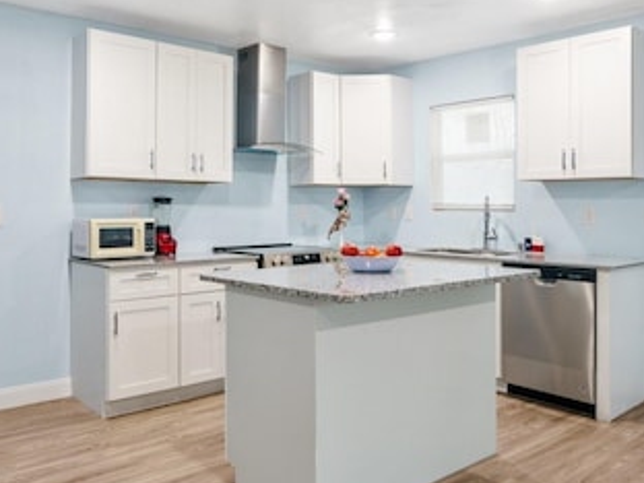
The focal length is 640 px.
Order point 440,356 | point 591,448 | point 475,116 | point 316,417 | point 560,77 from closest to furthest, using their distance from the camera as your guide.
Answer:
point 316,417 → point 440,356 → point 591,448 → point 560,77 → point 475,116

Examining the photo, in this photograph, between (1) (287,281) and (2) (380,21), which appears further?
(2) (380,21)

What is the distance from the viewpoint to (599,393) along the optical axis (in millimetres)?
3805

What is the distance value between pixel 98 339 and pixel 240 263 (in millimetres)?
1015

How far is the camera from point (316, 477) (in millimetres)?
2430

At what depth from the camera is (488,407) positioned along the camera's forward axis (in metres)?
3.14

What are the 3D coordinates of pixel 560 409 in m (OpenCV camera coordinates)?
(1.47, 1.02, 4.04)

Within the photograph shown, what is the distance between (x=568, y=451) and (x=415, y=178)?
2761 millimetres

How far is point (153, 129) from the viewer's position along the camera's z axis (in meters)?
4.22

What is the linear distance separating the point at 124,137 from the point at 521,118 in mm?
2688

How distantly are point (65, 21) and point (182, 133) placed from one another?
1.05 metres

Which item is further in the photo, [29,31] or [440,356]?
[29,31]

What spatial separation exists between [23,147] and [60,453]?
1886 mm

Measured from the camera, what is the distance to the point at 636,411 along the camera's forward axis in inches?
156

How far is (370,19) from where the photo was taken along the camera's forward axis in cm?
421

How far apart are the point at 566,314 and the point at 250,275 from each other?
2183 mm

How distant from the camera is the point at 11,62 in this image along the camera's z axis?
3.90m

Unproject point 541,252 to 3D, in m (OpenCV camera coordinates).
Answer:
(1.51, 0.07, 4.41)

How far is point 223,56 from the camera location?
4.57 meters

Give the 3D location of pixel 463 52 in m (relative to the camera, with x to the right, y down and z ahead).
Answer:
(1.15, -1.54, 5.10)

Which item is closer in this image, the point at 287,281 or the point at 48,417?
the point at 287,281

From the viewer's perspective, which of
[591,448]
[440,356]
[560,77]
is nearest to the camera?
[440,356]

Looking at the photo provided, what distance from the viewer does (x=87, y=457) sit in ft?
10.7
